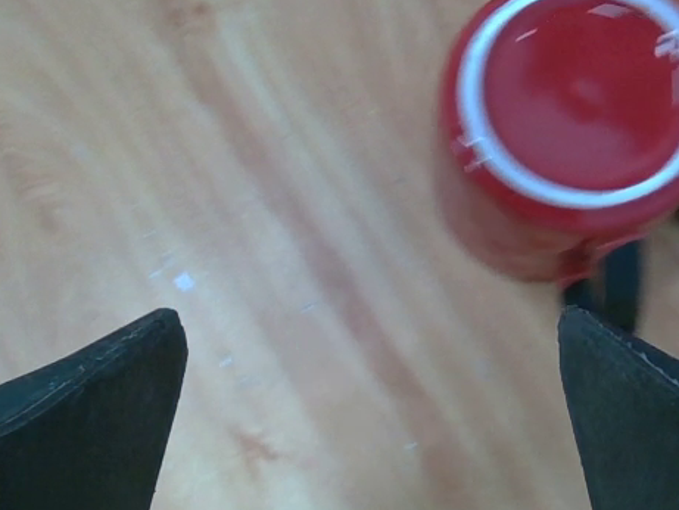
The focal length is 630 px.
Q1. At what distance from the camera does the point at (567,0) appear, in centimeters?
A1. 17.9 centimeters.

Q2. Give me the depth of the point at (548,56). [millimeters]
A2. 178 millimeters.

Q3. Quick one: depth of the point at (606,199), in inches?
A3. 6.6 inches.

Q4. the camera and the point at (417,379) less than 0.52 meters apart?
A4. Yes.

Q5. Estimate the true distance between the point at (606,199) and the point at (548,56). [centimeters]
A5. 4.5 centimeters.

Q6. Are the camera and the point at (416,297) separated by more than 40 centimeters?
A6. No.

